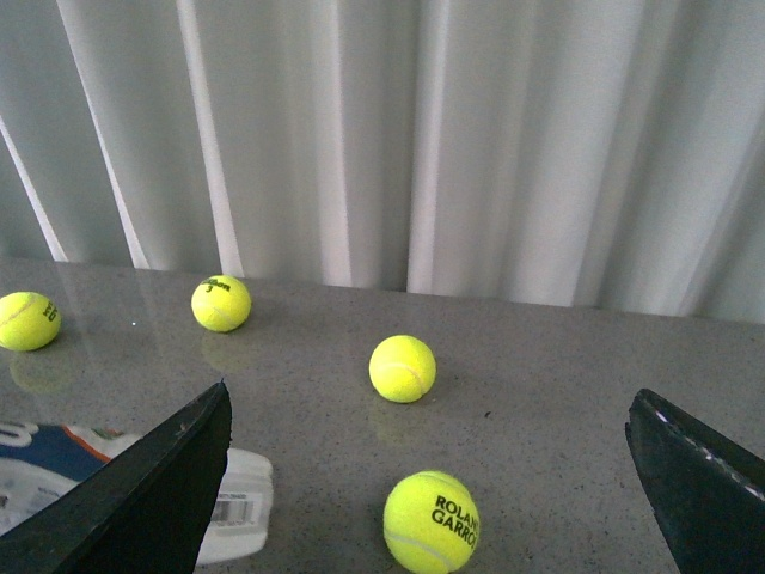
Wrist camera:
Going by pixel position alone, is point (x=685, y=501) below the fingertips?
yes
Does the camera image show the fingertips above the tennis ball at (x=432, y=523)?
yes
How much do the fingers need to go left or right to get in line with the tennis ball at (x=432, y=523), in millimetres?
right by 23mm
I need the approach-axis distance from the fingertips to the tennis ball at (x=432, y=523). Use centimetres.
11cm
